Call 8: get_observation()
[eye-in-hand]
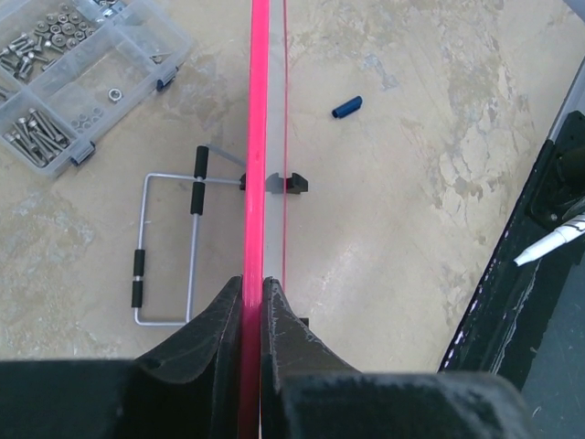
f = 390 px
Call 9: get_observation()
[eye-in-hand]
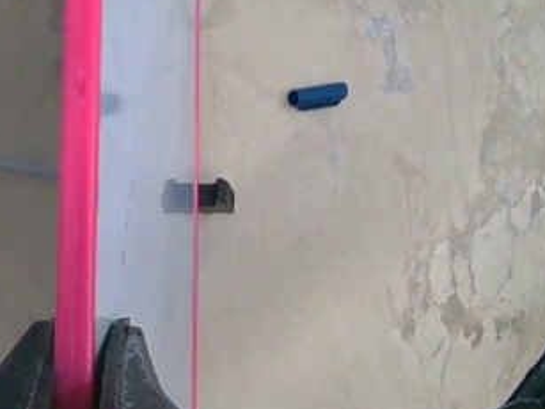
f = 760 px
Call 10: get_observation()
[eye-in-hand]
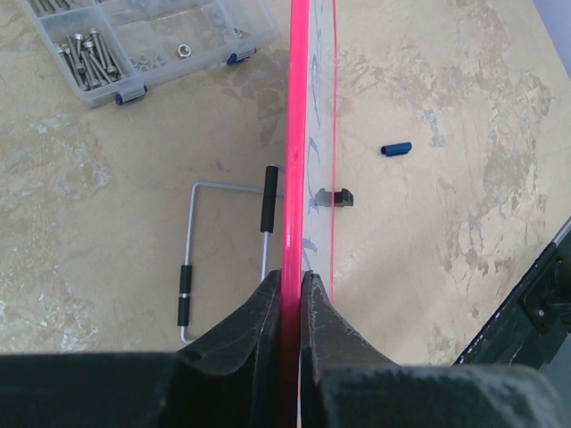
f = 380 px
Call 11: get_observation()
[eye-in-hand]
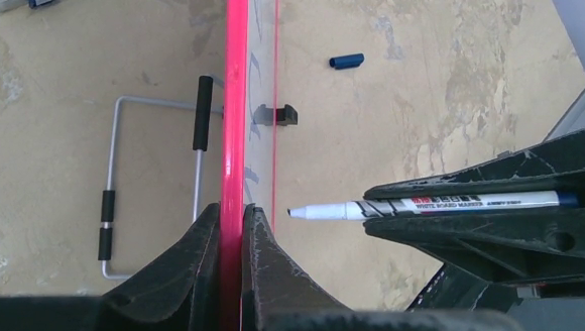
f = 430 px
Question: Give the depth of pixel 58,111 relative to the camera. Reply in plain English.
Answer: Somewhere near 33.7 cm.

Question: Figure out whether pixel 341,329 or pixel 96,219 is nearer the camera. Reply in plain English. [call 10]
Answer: Pretty sure it's pixel 341,329.

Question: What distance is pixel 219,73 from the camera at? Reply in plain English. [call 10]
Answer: It's 40.4 cm away.

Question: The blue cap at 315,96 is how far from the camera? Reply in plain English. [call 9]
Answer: Its depth is about 49.0 cm.

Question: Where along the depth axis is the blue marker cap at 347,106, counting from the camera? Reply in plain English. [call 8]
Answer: Roughly 48.3 cm.

